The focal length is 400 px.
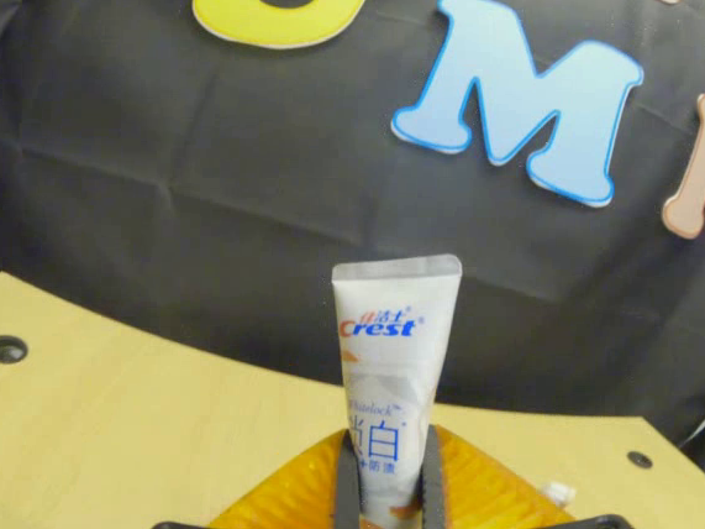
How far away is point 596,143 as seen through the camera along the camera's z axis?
58.5cm

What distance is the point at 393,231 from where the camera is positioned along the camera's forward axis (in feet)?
2.100

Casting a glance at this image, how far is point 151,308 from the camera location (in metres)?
0.647

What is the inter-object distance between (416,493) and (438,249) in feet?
1.889

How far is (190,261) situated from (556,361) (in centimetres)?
73.4

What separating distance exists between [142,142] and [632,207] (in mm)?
901

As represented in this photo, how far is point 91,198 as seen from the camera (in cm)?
57.4

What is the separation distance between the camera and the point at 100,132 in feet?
1.779

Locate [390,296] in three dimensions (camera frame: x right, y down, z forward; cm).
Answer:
(0.9, 0.9, 9.8)

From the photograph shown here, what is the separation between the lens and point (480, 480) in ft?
0.297

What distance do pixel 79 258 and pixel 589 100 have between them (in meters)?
0.982

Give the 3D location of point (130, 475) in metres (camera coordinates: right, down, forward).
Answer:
(-0.217, 0.226, 0.282)

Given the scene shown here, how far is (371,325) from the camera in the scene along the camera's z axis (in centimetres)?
10.0

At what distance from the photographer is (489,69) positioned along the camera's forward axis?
558 mm

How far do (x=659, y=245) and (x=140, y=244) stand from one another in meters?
0.999

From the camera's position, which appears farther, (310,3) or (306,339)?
(306,339)

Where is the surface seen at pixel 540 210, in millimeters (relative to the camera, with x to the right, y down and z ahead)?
(330, -108, 637)

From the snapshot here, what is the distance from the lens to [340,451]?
0.110 meters

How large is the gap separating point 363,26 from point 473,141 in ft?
0.948
